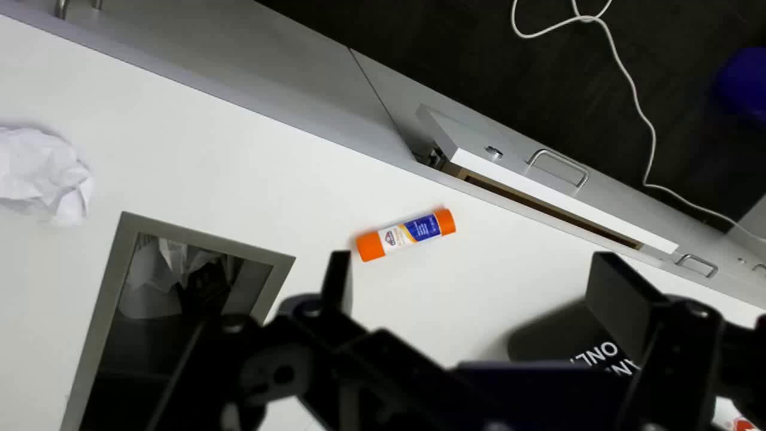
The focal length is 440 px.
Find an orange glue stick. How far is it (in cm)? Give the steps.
Position in the image: (384, 241)
Opposite edges: (358, 250), (453, 219)
Size in the image = √((453 - 358)² + (250 - 219)²) = 100 px
Physical size ≈ 10.7 cm
Distance = focal length × physical size / size in the image = 440 × 10.7 / 100 = 47.1 cm
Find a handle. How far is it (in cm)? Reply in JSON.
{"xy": [543, 151], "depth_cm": 63.0}
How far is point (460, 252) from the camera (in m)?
0.53
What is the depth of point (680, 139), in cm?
172.9
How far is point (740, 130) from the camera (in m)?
1.76
